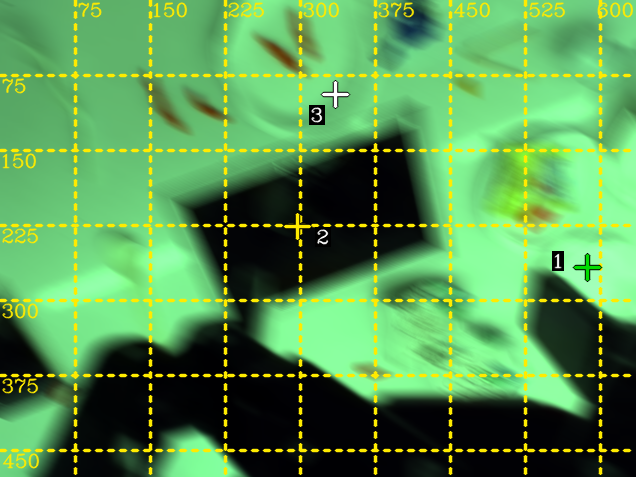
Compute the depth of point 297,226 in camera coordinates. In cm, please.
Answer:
54.5cm
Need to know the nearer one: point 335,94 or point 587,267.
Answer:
point 335,94
